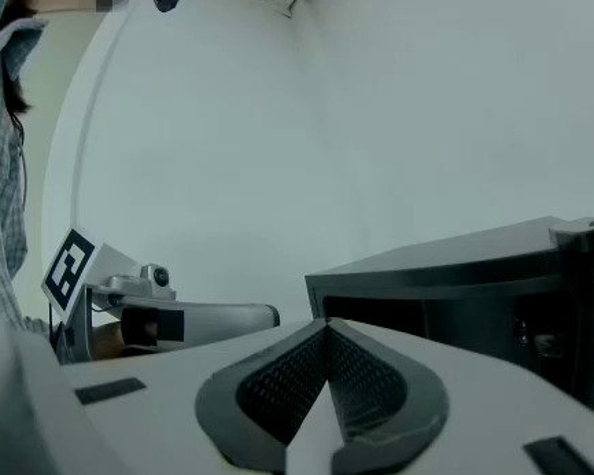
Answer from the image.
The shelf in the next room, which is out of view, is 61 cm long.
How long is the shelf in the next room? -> The shelf in the next room is 61 cm long.
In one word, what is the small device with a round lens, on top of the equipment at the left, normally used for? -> Filming
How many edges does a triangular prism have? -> Nine edges
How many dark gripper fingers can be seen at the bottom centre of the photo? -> Two fingers
what's the real distance the point at x=479, y=282 to point x=355, y=172
Answer in centimeters. Return JSON. -> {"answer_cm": 69.7}
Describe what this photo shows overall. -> Dark gripper fingers reach in over a white surface with black strips on it. A dark, box-like object with a lighter top and an open front sits on the right. On the left, a person in a checked shirt is beside a pale device with a black-and-white square marker, and a plain pale wall fills the background.
